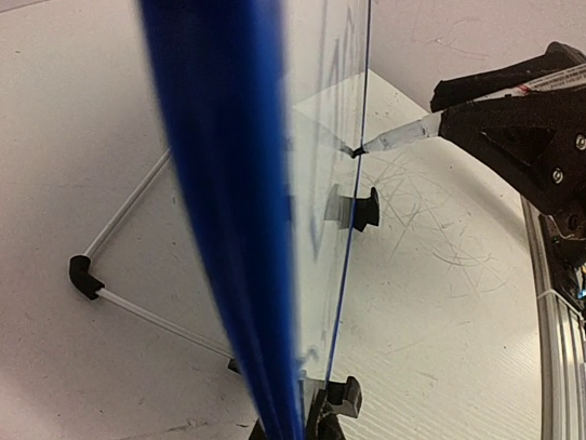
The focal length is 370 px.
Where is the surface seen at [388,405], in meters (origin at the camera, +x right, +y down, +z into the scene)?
(0.062, 0.120, 0.212)

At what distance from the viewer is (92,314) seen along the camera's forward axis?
0.171 metres

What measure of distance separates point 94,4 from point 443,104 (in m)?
0.458

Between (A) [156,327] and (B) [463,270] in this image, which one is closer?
(A) [156,327]

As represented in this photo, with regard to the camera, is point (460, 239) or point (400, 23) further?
point (400, 23)

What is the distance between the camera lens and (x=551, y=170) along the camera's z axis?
5.25 inches

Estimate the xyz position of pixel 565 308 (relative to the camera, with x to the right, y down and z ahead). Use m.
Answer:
(0.360, 0.115, 0.384)

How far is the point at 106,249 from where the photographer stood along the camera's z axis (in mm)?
198

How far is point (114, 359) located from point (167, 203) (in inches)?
4.41

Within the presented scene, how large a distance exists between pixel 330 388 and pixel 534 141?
15.2 centimetres

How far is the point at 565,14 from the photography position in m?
0.421

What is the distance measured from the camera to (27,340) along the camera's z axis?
14.5 centimetres

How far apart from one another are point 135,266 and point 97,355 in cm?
5.8

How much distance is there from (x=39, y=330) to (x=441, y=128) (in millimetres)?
209

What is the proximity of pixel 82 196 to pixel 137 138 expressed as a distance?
0.073 meters

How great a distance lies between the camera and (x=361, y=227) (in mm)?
298

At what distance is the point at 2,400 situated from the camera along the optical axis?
12.1 centimetres

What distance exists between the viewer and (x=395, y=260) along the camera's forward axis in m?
0.307

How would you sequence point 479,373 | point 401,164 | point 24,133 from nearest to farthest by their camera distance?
1. point 24,133
2. point 479,373
3. point 401,164

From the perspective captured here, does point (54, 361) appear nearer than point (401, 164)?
Yes

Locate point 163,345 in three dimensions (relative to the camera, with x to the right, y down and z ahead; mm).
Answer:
(-69, 66, 179)

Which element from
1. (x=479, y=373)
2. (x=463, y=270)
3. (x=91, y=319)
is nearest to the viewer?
(x=91, y=319)

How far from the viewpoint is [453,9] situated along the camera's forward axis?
19.90 inches
